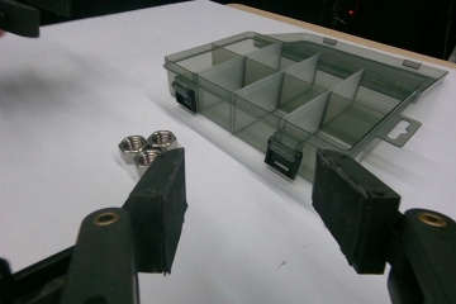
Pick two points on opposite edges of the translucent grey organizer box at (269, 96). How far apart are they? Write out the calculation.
True size ≈ 21.2 cm
Endpoints: (166, 68), (411, 136)
Apparent size = √((411 − 166)² + (136 − 68)²) = 254 px
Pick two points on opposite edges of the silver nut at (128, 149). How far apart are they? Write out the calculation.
True size ≈ 2.2 cm
Endpoints: (121, 157), (141, 137)
Apparent size = √((141 − 121)² + (157 − 137)²) = 28 px
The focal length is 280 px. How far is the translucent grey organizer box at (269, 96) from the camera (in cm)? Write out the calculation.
Distance = focal length × true size / apparent size = 280 × 21.2 / 254 = 23.4 cm
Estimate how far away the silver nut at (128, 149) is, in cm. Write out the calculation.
Distance = focal length × true size / apparent size = 280 × 2.2 / 28 = 22.0 cm
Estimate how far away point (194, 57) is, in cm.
29.1
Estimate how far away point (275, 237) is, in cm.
16.9
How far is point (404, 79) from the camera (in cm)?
32.7
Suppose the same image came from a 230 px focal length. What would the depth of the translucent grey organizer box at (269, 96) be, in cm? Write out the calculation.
Distance = focal length × true size / apparent size = 230 × 21.2 / 254 = 19.2 cm
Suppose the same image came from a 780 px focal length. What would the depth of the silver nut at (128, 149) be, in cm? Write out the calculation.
Distance = focal length × true size / apparent size = 780 × 2.2 / 28 = 61.3 cm
